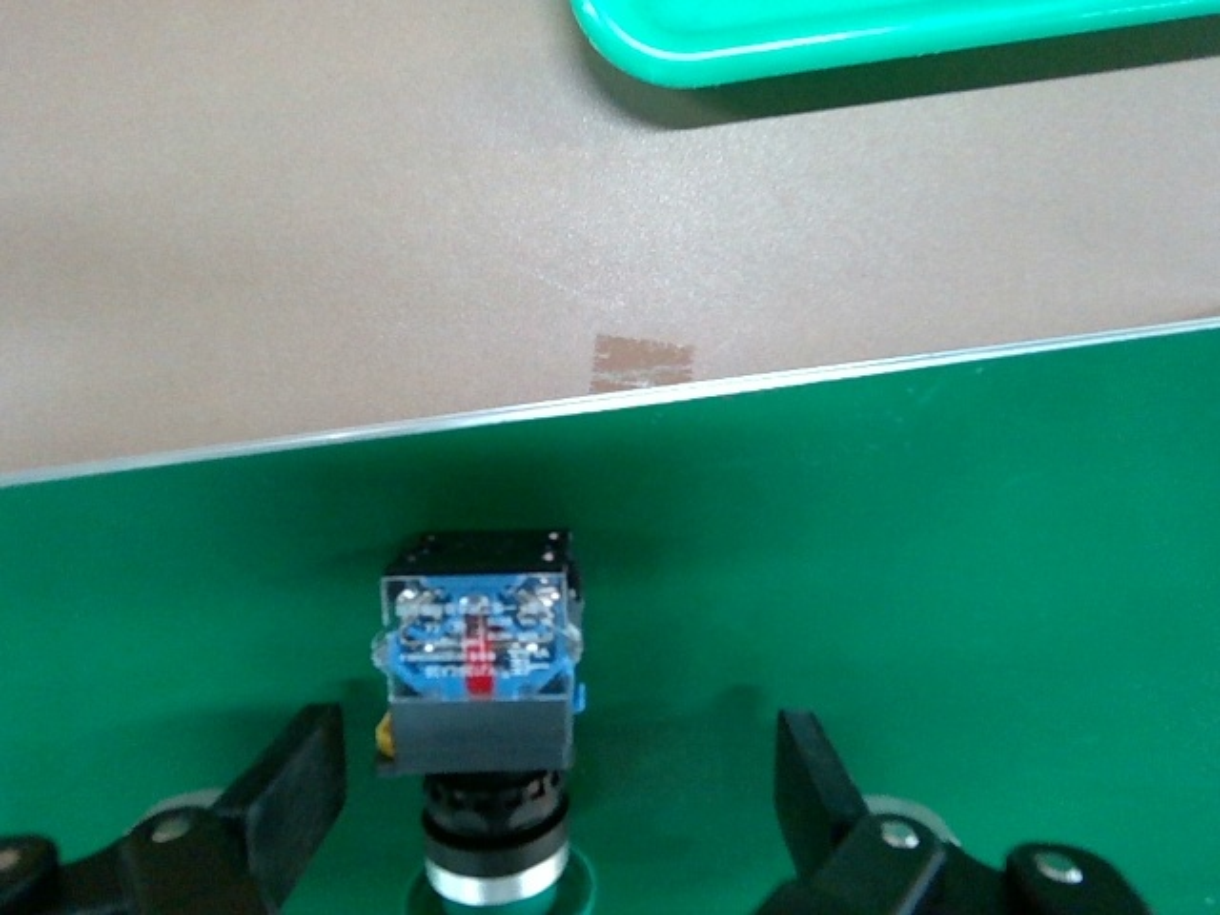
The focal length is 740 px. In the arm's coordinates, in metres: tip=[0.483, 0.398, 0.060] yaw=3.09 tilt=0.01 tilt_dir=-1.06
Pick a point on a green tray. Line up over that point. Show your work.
Green tray: pixel (671, 42)
Where the gripper would land: (566, 729)
Error right in the image ≈ 0.028 m
Error up in the image ≈ 0.163 m
Image right, in the arm's axes = (cos(yaw), sin(yaw)) = (cos(3.09), sin(3.09)) = (-0.999, 0.052)
Image up, in the arm's axes = (-sin(yaw), cos(yaw)) = (-0.052, -0.999)
Move = error right × image right + error up × image up = 0.028 × (-0.999, 0.052) + 0.163 × (-0.052, -0.999) = (-0.036, -0.161) m
Target = tip + move = (0.483, 0.398) + (-0.036, -0.161) = (0.447, 0.237) m
Length of the move = √((-0.036)² + (-0.161)²) = 0.165 m
Lined up already (within 0.02 m)? 0.165 ≥ 0.02, so no
